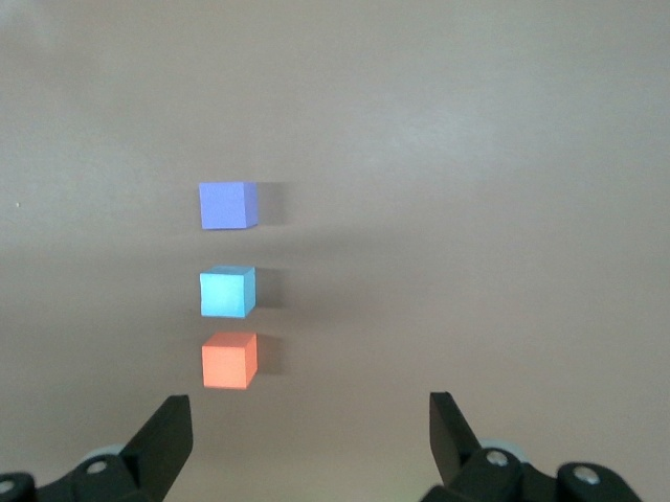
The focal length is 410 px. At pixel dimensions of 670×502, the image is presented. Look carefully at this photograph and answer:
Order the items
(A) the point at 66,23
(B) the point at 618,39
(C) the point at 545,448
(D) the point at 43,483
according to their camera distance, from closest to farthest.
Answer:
(B) the point at 618,39
(A) the point at 66,23
(C) the point at 545,448
(D) the point at 43,483

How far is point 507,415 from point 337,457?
273 mm

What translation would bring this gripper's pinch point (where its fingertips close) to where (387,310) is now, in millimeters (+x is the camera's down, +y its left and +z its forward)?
(25, -84, 432)

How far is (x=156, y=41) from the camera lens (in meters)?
0.551

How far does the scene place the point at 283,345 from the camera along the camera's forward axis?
620 mm

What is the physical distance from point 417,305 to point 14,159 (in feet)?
2.087

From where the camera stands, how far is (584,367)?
23.13 inches

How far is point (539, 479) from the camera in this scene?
103 millimetres

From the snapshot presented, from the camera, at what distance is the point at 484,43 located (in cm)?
51.8

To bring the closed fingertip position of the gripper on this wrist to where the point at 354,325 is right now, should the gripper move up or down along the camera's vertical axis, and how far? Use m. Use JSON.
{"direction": "down", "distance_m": 0.049}

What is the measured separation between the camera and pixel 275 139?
56.3 cm

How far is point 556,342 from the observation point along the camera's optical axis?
0.584 meters

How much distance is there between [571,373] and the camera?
59.1cm

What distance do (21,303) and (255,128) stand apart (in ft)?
1.559

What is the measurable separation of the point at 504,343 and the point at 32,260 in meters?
0.730

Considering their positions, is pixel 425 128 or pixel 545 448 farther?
pixel 545 448

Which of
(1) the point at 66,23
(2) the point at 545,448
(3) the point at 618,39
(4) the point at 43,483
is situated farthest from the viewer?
(4) the point at 43,483

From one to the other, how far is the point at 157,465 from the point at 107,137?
1.920 ft

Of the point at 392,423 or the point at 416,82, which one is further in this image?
the point at 392,423

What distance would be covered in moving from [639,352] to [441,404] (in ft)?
1.935

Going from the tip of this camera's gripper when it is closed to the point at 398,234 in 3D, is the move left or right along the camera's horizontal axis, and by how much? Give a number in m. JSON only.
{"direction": "right", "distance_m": 0.097}

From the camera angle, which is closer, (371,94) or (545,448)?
(371,94)

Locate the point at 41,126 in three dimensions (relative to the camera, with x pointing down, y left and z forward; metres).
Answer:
(-0.185, 0.433, 0.586)

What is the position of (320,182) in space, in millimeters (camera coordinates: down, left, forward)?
(-99, 24, 569)

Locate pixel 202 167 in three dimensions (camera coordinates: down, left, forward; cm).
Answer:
(-12.2, 19.3, 57.9)

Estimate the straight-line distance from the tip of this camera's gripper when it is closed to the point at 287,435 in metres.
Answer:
0.543

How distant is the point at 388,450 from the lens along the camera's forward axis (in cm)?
63.8
